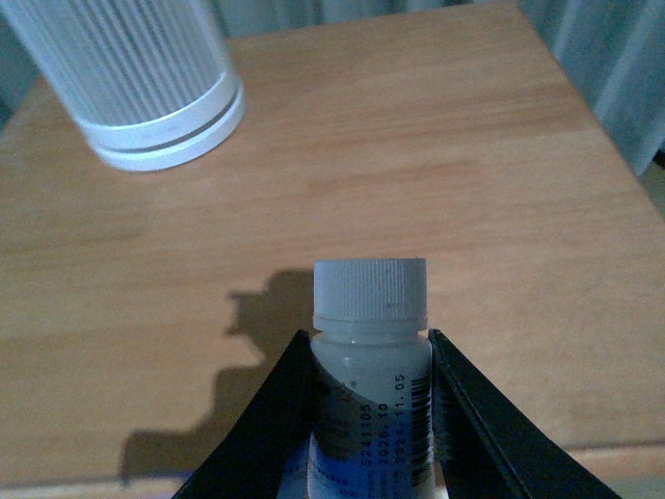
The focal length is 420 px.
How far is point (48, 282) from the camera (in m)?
0.252
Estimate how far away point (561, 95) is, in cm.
30.1
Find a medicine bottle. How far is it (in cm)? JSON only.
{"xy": [370, 446], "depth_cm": 8.1}
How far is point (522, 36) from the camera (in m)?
0.352
